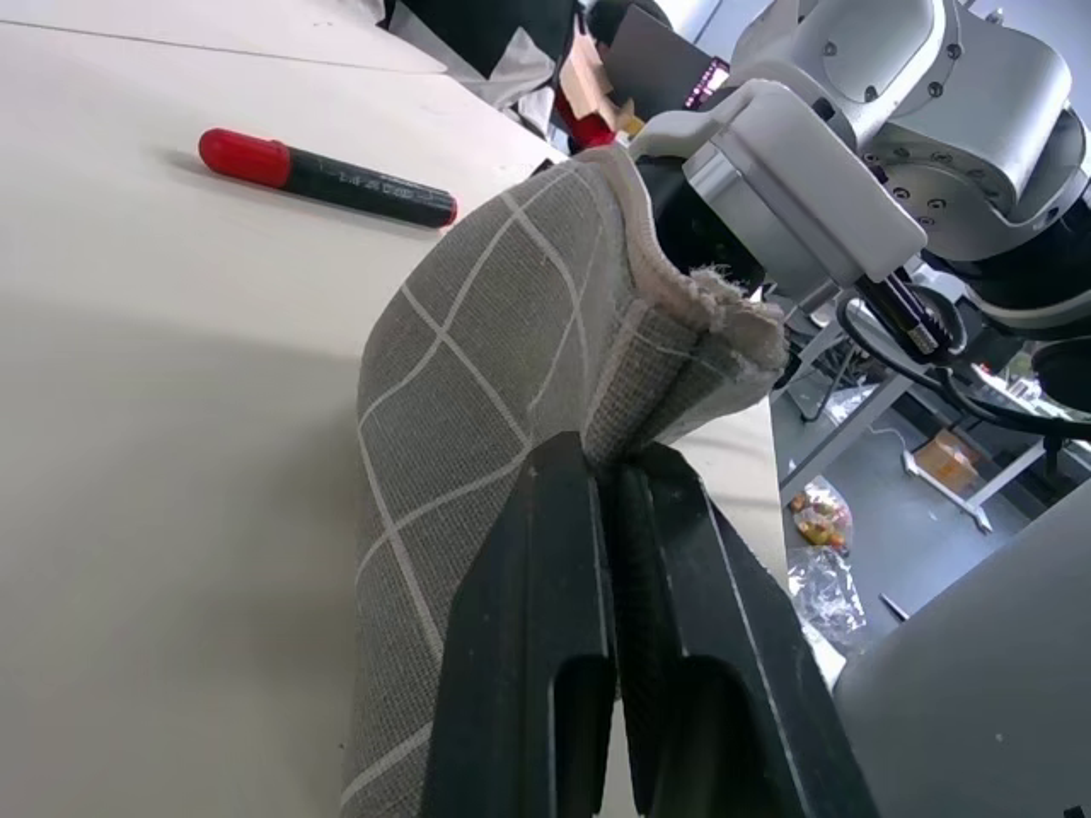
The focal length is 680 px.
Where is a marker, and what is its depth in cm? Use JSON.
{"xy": [256, 161], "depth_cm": 28.0}
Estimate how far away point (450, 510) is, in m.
0.13
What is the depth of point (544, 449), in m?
0.08
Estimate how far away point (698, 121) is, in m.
0.17
